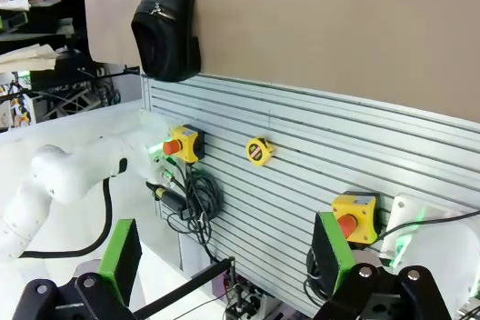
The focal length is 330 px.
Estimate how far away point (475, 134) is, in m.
0.39
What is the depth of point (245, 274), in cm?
88.8
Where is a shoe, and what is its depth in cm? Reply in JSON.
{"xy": [166, 12], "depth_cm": 53.0}
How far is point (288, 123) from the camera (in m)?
0.66
